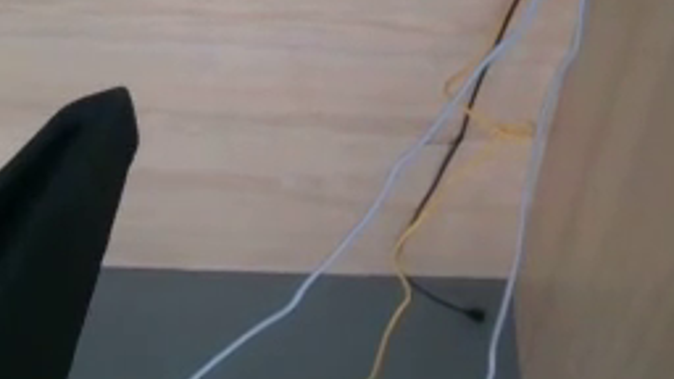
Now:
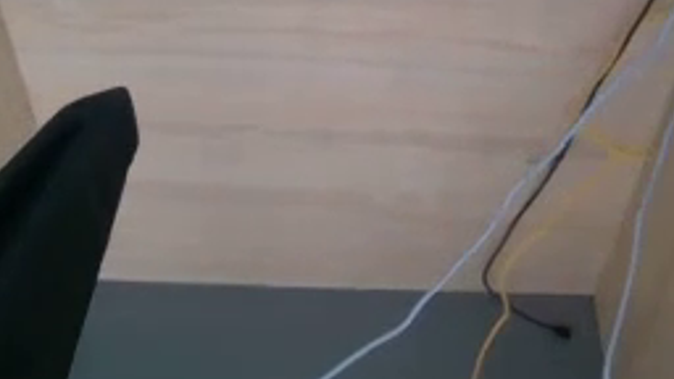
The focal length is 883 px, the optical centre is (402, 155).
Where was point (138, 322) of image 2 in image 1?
hidden
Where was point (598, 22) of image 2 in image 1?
[480, 1]
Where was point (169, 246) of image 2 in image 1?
hidden
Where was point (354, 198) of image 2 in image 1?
[259, 180]
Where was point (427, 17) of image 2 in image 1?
out of view
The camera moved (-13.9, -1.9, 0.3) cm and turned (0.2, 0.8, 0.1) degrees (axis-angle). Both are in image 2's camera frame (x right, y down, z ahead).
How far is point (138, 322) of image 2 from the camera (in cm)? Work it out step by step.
Same point in image 1: hidden, so can't triangulate
Depth by eye ≈ 122.2 cm
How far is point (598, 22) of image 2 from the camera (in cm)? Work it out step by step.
Same point in image 1: (480, 1)
Lens distortion: small
With the camera's turn undone = (480, 1) rotated by (-0.2, -0.8, -0.1) degrees = (467, 4)
Shift in x = 467 - 598 = -131 px
Pixels from centre = 467 - 402 = 65 px
Depth = (focal length × move right - pixels from centre × move ahead) / shift = (883 × (-13.9) - 65 × 0.3) / (-131) = (-12273.7 - 19.5) / (-131) = -12293.2 / (-131) = 93.8 cm
